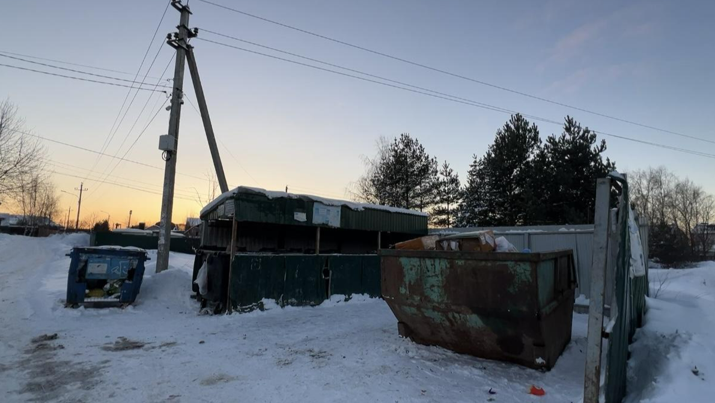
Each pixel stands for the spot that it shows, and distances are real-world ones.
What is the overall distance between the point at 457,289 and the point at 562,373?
1.71m

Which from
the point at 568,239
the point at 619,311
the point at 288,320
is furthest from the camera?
the point at 568,239

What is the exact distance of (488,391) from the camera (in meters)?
4.30

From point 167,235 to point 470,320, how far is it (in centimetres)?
978

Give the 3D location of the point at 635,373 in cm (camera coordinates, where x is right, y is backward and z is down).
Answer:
(309, -420, 192)

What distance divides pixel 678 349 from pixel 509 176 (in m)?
23.6

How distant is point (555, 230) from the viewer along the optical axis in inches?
455

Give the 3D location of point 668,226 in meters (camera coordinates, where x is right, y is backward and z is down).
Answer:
(23.73, -28.81, 1.93)

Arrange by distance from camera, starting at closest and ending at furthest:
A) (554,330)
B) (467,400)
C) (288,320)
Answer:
1. (467,400)
2. (554,330)
3. (288,320)

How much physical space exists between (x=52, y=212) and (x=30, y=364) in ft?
237

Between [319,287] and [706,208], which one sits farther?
[706,208]

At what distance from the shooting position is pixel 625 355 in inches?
154

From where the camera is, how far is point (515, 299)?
15.0 ft

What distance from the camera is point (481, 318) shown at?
4.94m

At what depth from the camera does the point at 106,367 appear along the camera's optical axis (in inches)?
198

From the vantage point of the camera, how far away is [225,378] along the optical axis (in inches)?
188

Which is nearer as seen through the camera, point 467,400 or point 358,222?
point 467,400

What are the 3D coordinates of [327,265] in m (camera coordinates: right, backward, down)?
(-0.90, -11.25, 1.92)

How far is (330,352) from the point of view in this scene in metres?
6.02

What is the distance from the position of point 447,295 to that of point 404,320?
119cm

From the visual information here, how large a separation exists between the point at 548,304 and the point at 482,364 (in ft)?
4.07

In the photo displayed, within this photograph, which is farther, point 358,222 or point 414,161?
point 414,161

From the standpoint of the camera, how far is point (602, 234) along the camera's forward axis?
3.20 meters
